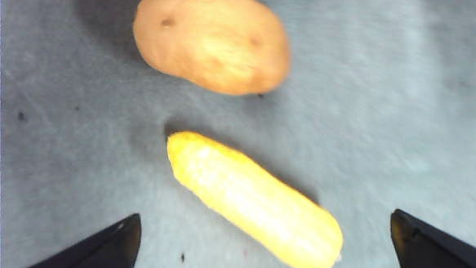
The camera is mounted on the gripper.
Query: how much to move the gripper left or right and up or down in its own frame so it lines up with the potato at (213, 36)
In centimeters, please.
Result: left by 2.9, up by 5.8
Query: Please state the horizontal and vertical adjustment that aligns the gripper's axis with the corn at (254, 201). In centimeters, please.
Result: left by 0.8, down by 3.5
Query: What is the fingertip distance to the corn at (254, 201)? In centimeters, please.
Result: 8.9
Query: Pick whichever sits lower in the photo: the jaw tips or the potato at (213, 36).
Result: the jaw tips
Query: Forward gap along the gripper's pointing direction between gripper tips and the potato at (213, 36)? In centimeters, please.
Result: 9.5
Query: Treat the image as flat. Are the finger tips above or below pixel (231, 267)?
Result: above
